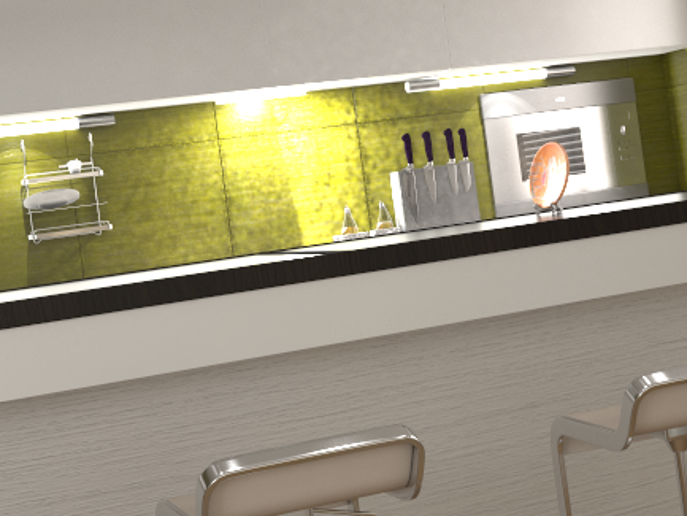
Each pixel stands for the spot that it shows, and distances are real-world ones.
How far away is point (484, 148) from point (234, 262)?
205cm

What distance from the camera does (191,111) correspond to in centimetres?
482

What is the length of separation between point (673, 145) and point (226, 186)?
1.83m

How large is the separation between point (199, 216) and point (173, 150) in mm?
245

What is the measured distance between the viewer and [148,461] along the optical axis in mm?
3140

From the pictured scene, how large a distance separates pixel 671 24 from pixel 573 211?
1683mm

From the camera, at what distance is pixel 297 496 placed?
2425 millimetres

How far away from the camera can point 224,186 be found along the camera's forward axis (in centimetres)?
487

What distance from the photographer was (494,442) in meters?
3.44

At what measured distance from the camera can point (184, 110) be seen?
4.82m

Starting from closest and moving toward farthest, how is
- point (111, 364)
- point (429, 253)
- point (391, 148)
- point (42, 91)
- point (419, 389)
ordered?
1. point (111, 364)
2. point (429, 253)
3. point (419, 389)
4. point (42, 91)
5. point (391, 148)

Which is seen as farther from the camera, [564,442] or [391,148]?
[391,148]

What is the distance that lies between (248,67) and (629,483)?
72.7 inches

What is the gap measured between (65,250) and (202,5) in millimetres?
931

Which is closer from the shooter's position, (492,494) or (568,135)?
(492,494)

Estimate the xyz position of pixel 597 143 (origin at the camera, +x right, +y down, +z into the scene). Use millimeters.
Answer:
(972, -438, 5372)

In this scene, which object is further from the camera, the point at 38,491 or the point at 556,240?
the point at 556,240

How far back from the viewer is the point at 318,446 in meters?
2.38

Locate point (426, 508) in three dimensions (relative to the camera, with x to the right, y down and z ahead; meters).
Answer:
(0.20, 0.59, 3.37)

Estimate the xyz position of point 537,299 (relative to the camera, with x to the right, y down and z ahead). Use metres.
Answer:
(0.44, 0.09, 3.25)

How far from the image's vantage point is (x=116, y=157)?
4.74 metres

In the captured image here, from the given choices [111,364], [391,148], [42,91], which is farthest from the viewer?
[391,148]

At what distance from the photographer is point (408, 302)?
3.14 meters
